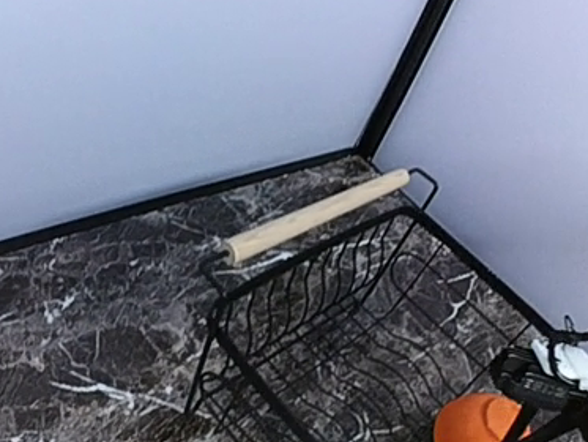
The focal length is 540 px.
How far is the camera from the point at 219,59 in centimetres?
61.8

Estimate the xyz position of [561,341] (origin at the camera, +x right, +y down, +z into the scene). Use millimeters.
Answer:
(177, 80, 323)

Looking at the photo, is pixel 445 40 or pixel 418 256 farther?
pixel 445 40

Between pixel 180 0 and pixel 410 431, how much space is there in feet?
1.708

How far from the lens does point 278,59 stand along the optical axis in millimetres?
693

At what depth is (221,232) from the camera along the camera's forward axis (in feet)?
2.255

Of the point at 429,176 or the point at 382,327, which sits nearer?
the point at 382,327

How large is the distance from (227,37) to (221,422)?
42.0 centimetres

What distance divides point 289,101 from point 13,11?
1.455 feet

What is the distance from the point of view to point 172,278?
60.1 cm

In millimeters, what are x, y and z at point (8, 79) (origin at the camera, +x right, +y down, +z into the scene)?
(-264, -130, 442)

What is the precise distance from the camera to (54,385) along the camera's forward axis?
45.2 cm

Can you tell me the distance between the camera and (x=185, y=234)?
0.661 metres

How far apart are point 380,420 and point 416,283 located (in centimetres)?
24.5

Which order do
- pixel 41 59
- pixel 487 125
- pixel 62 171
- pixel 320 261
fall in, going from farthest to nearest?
pixel 487 125
pixel 320 261
pixel 62 171
pixel 41 59

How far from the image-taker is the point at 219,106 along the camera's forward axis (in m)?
0.678

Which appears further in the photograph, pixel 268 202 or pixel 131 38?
pixel 268 202

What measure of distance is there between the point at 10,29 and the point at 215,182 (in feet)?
1.358

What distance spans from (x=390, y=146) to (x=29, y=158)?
67.7cm

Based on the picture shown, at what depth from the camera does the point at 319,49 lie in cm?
73.6

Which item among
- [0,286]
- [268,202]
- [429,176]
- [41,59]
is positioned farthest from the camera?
[429,176]

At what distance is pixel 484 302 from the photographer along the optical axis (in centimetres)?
77.2

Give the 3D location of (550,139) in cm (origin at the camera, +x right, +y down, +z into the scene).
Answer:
(40.3, -12.4, 77.6)
